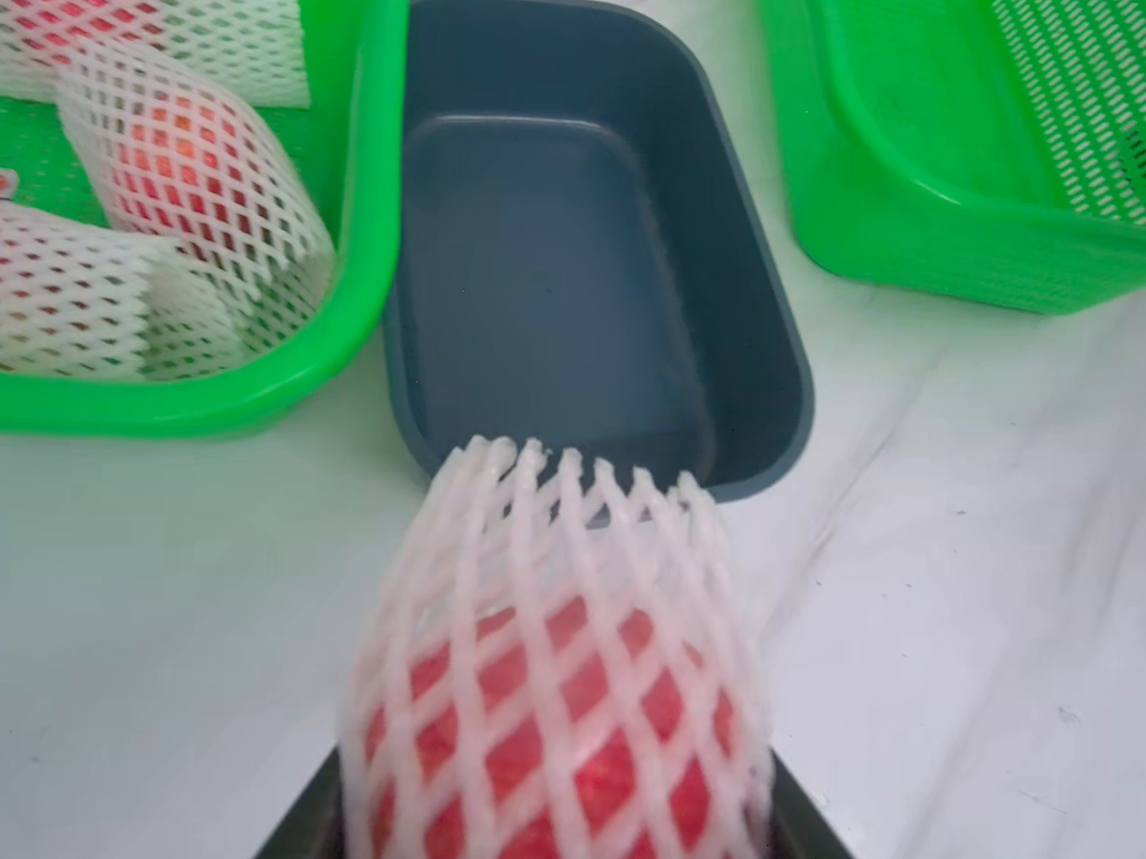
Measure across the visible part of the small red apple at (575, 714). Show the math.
Physical size ~ 4.7 cm
Edge pixels: (347, 714), (762, 714)
Size in pixels = 762 - 347 = 415 px
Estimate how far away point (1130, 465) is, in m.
0.359
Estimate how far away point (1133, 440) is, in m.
0.367
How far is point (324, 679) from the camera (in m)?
0.232
